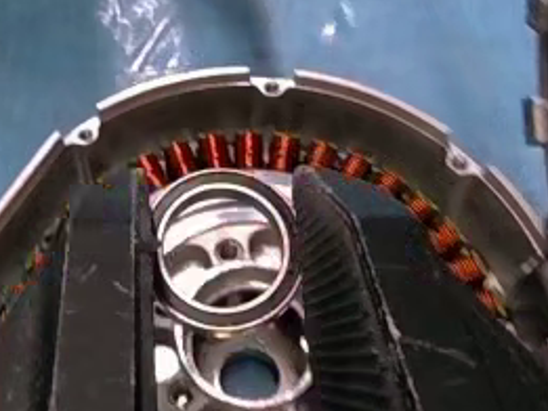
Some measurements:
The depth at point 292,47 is 19.8 cm.
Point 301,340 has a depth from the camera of 12.1 cm.
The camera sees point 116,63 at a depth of 19.3 cm.
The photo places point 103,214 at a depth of 8.6 cm.
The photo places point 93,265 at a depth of 7.8 cm.
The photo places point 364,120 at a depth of 14.0 cm.
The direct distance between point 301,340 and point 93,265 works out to 4.9 cm.
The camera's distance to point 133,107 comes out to 13.9 cm.
